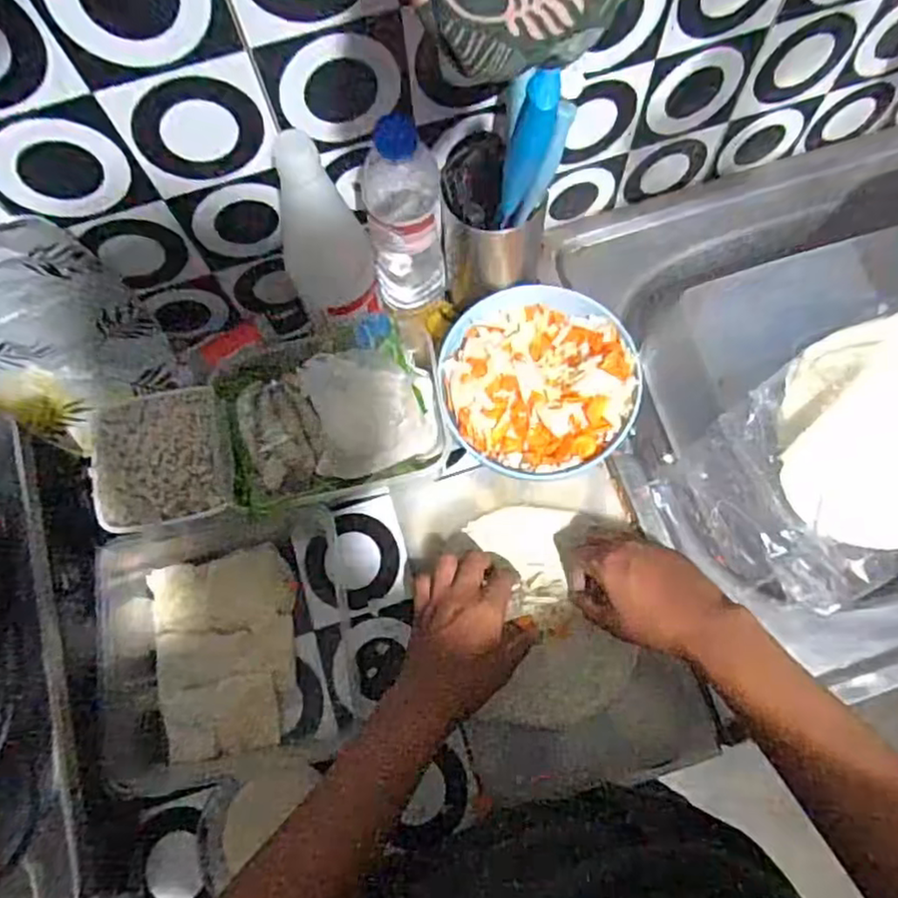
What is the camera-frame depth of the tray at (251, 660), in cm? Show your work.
Opposite edges: (218, 515), (218, 777)
Actual span across the line of sight ≈ 22.2 cm
Apparent span = 777 - 515 = 262 px
Focal length ≈ 670 px
Distance from the camera = focal length · actual span / apparent span = 670 · 22.2 / 262 = 56.8 cm
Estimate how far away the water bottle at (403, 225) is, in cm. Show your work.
Opposite edges: (395, 112), (408, 313)
Actual span across the line of sight ≈ 17.2 cm
Apparent span = √((408 - 395)² + (313 - 112)²) = 201 px
Distance from the camera = focal length · actual span / apparent span = 670 · 17.2 / 201 = 57.3 cm
